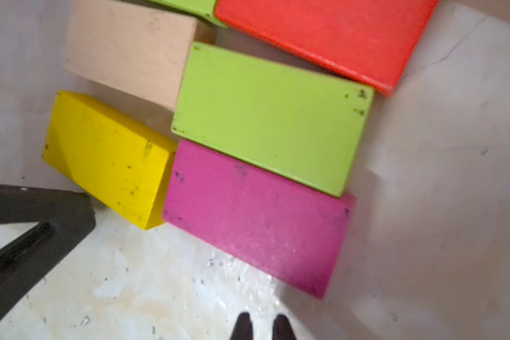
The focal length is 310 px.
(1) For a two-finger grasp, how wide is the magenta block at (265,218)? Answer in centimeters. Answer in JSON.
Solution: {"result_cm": 2.9}
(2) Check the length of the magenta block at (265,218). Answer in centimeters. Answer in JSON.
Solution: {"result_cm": 6.0}
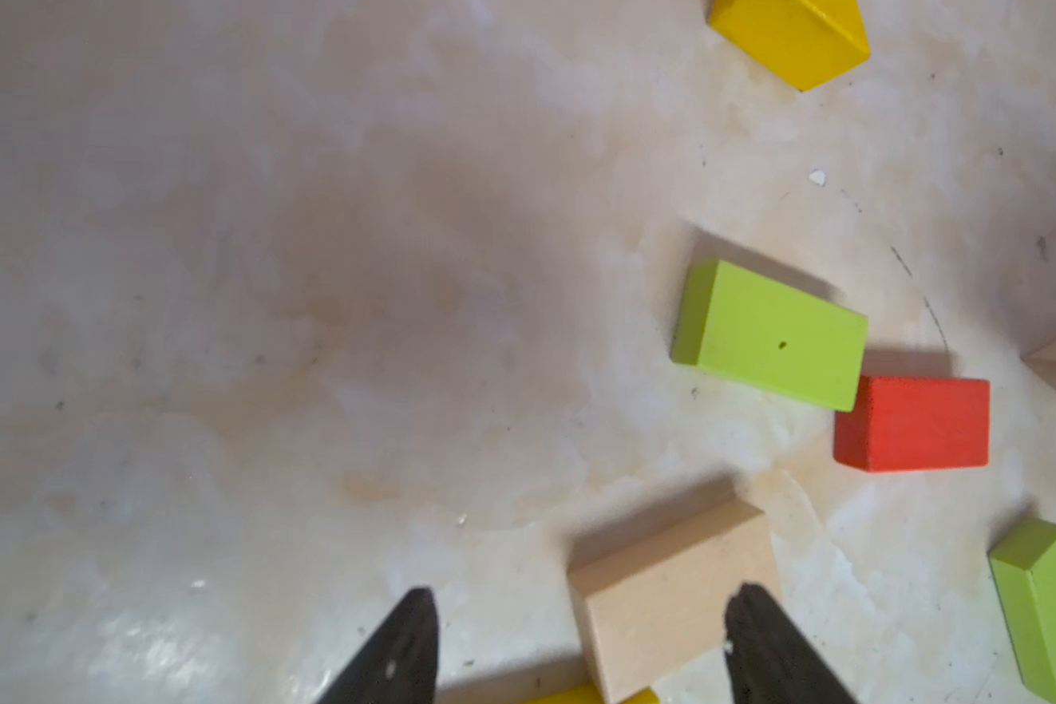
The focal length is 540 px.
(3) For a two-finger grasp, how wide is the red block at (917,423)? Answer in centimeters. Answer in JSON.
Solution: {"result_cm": 2.9}
